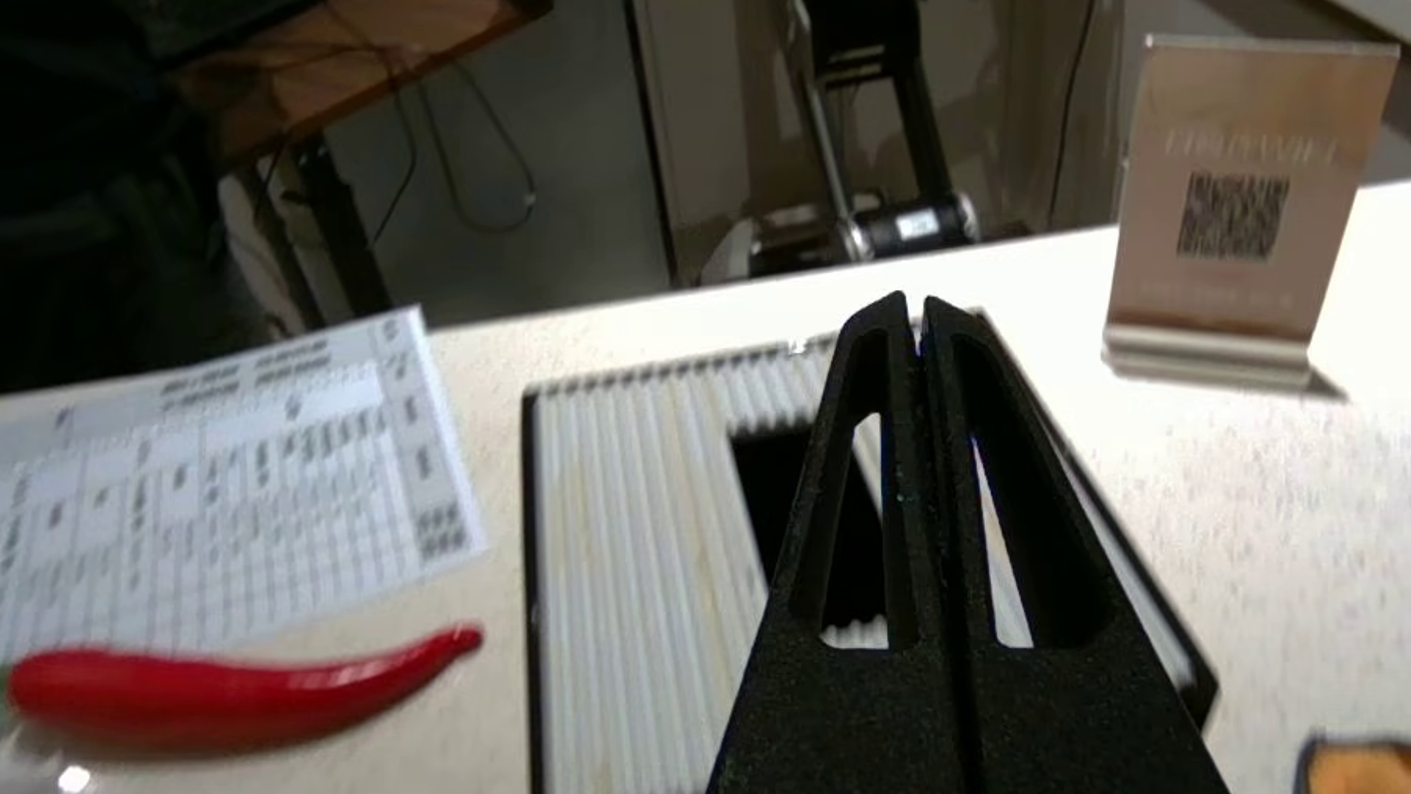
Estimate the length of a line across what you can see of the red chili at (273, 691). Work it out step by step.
Actual size ≈ 14.1 cm
Edge pixels: (15, 707), (430, 682)
Apparent size = sqrt((430 - 15)^2 + (707 - 682)^2) = 416 px
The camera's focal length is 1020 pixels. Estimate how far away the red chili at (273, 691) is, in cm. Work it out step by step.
Depth = focal length * actual size / apparent size = 1020 * 14.1 / 416 = 34.6 cm
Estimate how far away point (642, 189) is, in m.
1.950
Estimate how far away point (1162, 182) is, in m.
0.469
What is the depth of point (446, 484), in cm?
45.9
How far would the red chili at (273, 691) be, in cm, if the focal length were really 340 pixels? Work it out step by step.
Depth = focal length * actual size / apparent size = 340 * 14.1 / 416 = 11.5 cm
